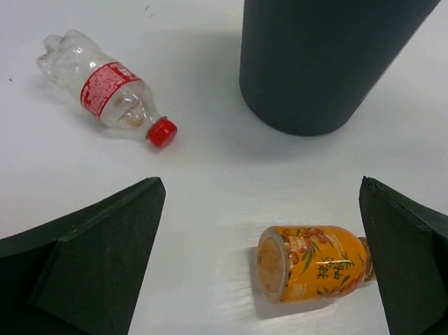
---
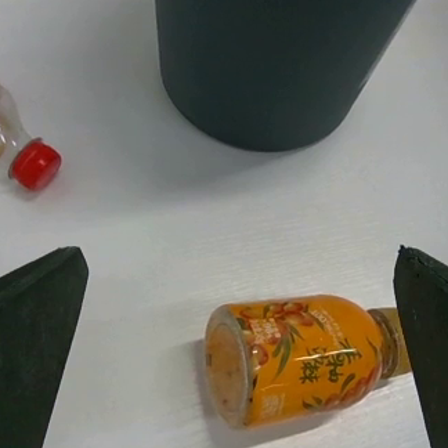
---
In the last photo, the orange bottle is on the right.
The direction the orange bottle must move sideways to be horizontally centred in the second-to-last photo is left.
